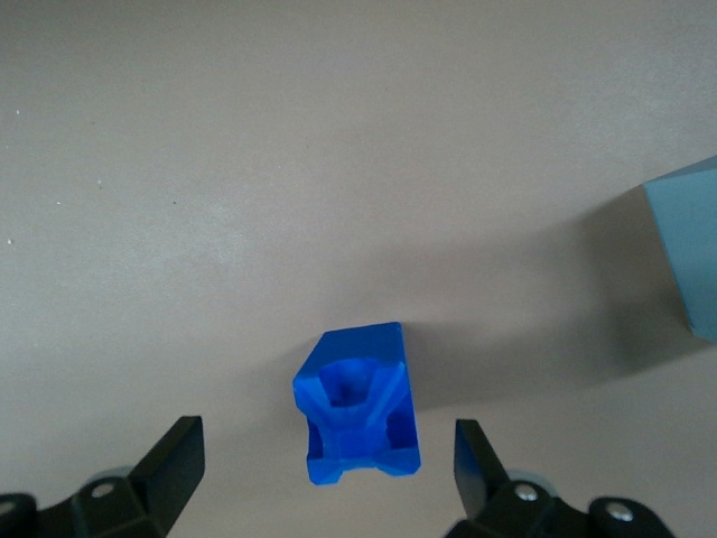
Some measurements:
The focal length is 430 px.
<question>how far away is the point at x=474, y=315 from the camera in this shot
(in inches) Number only.</question>
<answer>9.5</answer>
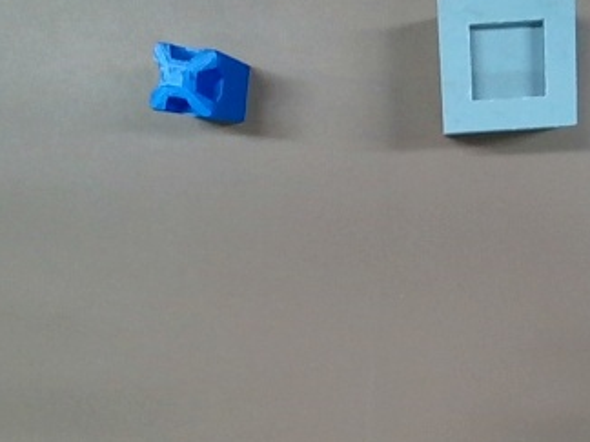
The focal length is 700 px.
<question>how far away is the point at x=432, y=162 from the camera in this shot
(in inches) Number only.</question>
<answer>21.9</answer>
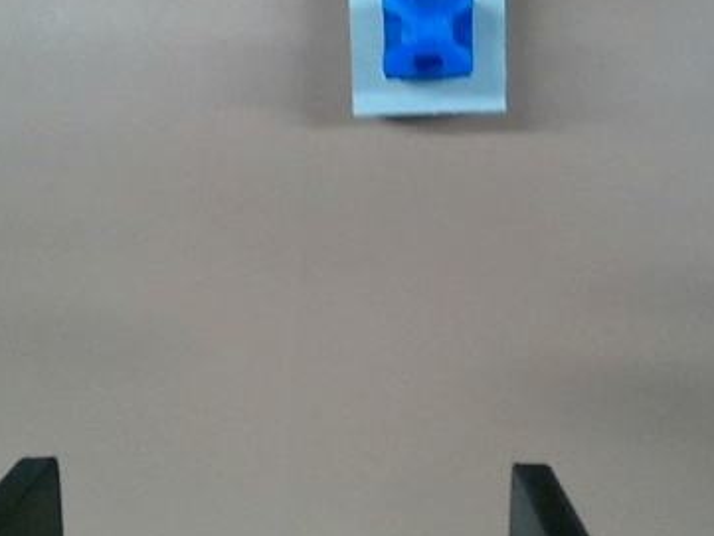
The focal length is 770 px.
<question>how far away is the point at x=412, y=388 from the camera in this shot
(in inches) Number only.</question>
<answer>22.5</answer>
